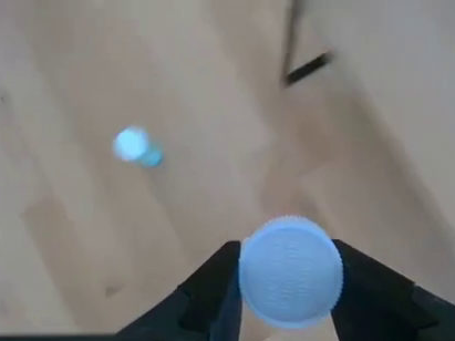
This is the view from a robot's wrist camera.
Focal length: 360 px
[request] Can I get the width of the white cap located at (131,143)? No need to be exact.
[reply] About 33 mm.
